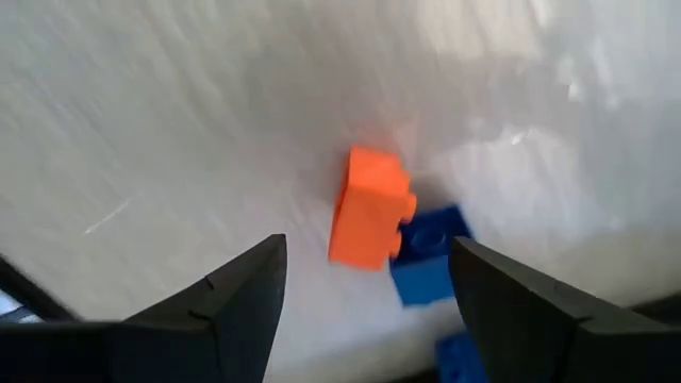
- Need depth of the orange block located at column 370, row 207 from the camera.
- 112 millimetres
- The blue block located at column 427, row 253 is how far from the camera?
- 127 millimetres
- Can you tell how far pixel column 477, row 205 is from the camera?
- 140 millimetres
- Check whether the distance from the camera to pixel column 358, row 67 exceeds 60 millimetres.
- yes
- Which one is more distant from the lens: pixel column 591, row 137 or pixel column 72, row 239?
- pixel column 72, row 239
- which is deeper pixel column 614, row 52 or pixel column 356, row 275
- pixel column 356, row 275
